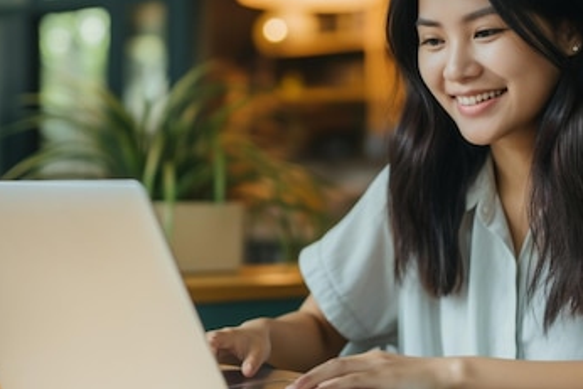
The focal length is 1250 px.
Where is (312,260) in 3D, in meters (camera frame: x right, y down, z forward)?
(0.03, 0.09, 1.72)

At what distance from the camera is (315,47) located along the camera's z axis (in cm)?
1028

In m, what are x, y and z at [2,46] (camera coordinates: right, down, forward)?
(-1.28, -0.66, 5.56)

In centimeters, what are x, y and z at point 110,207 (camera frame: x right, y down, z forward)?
(-12, 1, 86)

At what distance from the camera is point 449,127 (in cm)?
164

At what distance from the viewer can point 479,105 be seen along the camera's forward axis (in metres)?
1.50

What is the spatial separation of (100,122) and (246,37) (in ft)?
21.9

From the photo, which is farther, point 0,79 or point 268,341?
point 0,79

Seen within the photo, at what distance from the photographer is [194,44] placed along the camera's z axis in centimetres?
610

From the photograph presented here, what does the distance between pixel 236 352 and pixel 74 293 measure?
42 centimetres

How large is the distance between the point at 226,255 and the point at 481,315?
131 centimetres

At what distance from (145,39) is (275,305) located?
3.74 m

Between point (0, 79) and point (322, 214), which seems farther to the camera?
point (0, 79)

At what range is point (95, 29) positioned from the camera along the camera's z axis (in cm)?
590

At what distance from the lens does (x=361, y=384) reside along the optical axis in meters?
1.08

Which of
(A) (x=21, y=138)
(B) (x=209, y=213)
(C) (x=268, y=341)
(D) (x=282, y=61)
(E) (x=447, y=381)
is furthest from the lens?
(D) (x=282, y=61)

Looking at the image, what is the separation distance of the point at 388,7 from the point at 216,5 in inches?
305

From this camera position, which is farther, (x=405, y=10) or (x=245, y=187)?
(x=245, y=187)

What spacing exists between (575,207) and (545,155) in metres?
0.09

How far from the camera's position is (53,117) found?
8.85ft

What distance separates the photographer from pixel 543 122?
1.49 m

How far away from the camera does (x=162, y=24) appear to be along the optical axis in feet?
20.0

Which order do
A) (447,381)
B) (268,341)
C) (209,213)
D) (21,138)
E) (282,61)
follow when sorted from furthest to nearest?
(282,61), (21,138), (209,213), (268,341), (447,381)
